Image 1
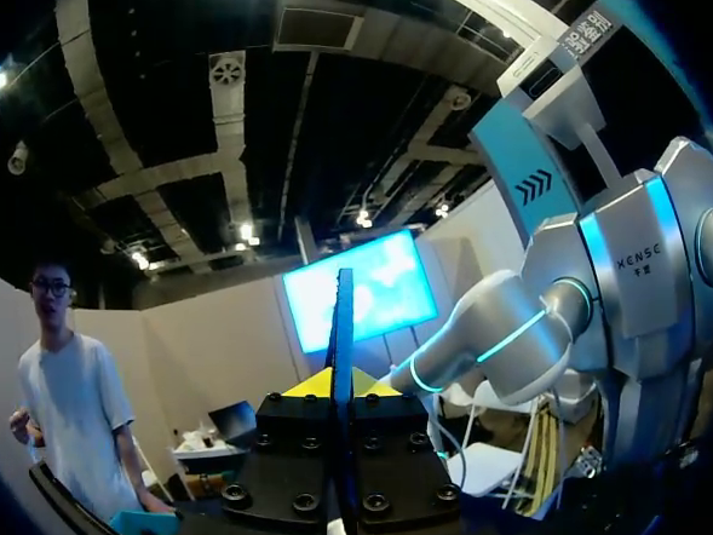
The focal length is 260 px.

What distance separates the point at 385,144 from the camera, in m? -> 5.33
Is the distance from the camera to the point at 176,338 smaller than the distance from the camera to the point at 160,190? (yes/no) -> yes
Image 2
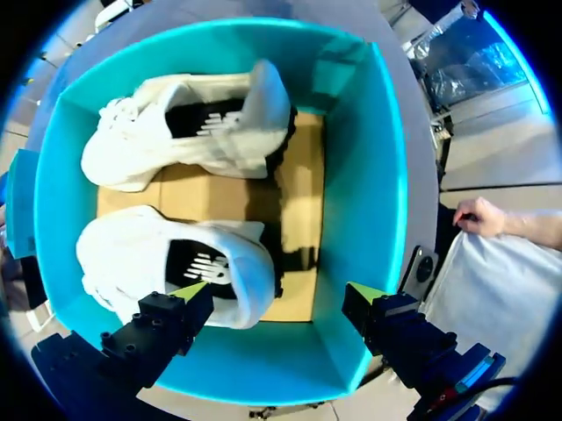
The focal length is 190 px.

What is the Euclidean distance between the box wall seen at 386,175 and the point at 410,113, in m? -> 0.28
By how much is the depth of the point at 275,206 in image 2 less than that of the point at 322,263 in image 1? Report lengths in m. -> 1.67
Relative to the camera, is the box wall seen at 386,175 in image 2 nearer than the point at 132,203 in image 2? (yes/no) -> yes
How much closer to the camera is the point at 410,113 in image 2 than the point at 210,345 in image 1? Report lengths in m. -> 1.73
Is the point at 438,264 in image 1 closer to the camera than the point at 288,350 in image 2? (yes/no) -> no
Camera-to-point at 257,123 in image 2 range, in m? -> 0.12
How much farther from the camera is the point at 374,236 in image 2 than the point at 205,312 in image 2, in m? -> 0.02
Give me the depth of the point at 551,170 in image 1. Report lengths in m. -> 1.57
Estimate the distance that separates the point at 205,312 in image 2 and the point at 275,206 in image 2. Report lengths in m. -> 0.15
